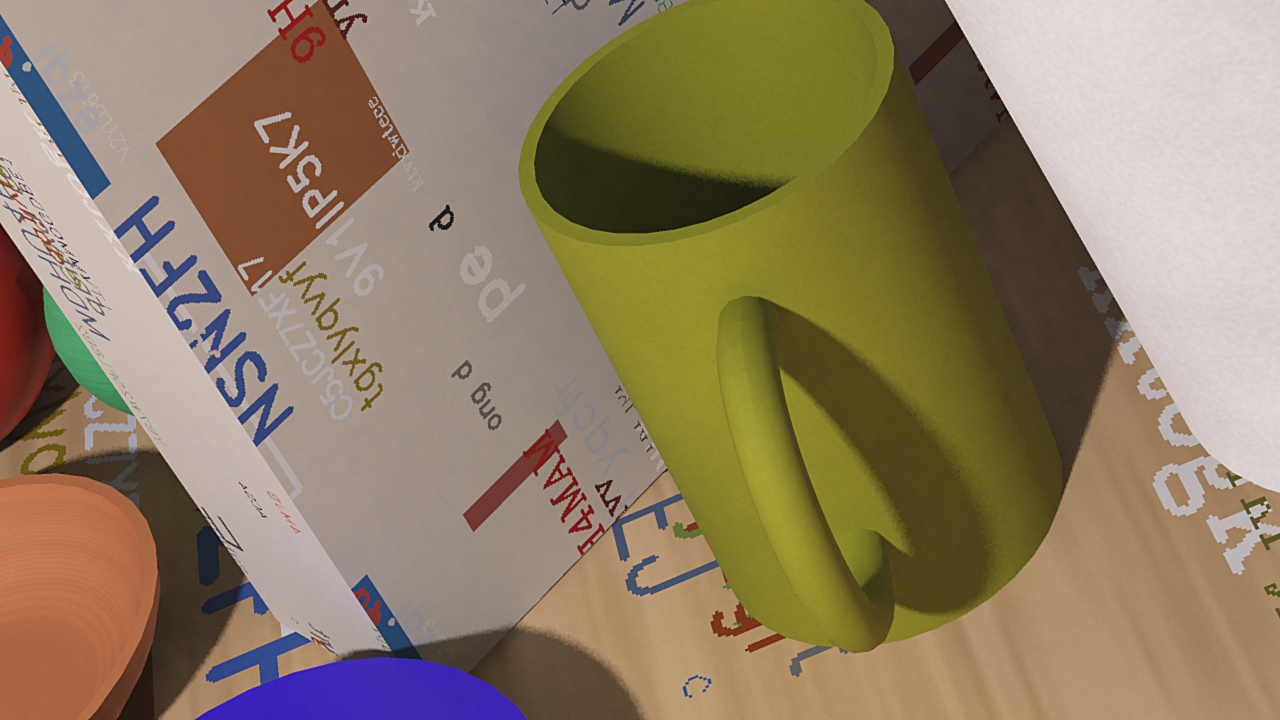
Of the two, the spot at (93, 603) and the spot at (86, 171), which one is farther back?
=> spot at (93, 603)
So how far away from us is the spot at (7, 276) in this picture? Report lengths in centimeters. Digits only.
=> 63.5
Give me the range from the camera to the mug seen at (800, 304). Report lengths in centimeters. Digits only.
=> 45.8
